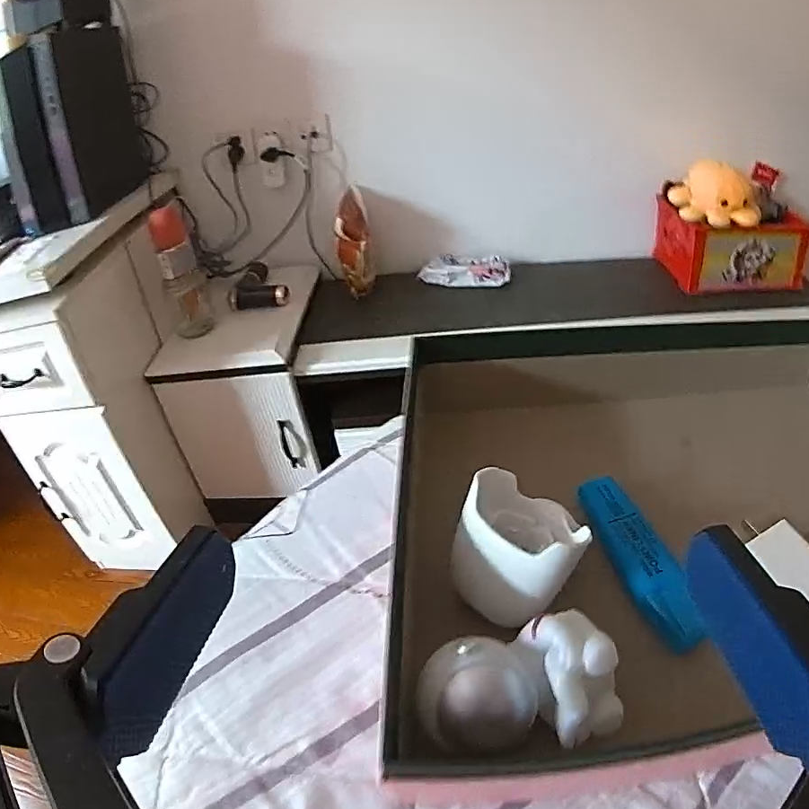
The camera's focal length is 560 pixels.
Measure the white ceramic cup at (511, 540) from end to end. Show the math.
Physical size ≈ 5.4 cm
Edge pixels: (469, 605), (540, 498)
Size in the image = √((540 − 469)² + (605 − 498)²) = 128 px
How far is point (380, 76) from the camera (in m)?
1.02
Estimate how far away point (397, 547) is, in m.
0.20
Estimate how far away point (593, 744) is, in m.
0.17
